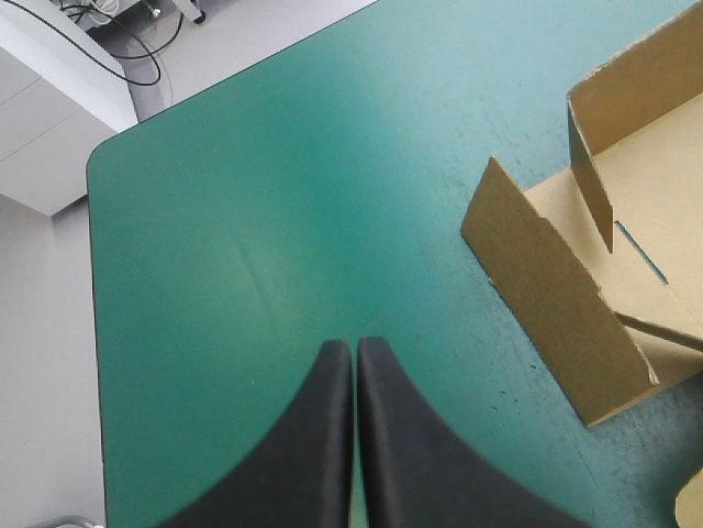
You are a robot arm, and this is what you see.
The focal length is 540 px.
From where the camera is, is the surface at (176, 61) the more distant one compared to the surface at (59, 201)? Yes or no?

yes

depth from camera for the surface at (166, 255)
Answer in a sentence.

Its depth is about 23.6 inches.

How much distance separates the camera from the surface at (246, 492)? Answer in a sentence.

The depth is 2.6 inches.

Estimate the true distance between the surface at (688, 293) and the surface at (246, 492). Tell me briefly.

Just about 16.7 inches.

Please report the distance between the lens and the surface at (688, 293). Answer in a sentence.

It's about 15.7 inches away.

